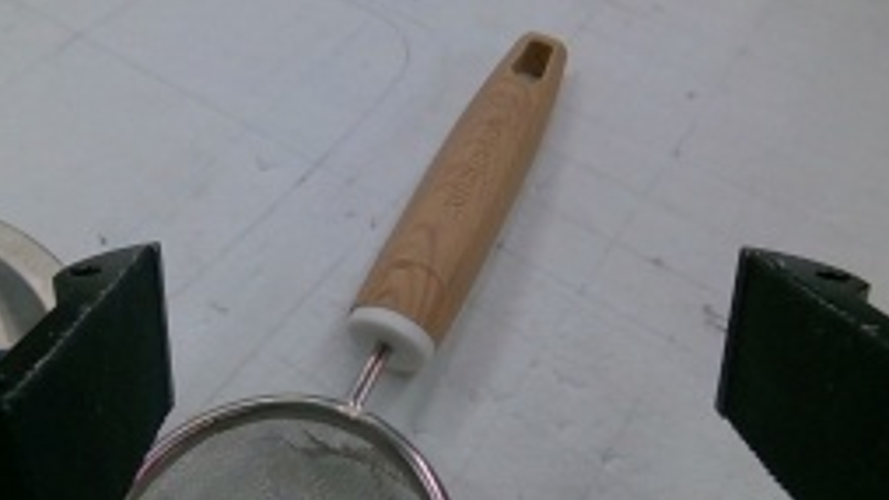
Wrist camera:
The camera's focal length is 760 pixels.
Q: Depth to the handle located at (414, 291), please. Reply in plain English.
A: Approximately 16.5 cm.
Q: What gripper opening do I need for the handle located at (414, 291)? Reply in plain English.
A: 2.1 cm
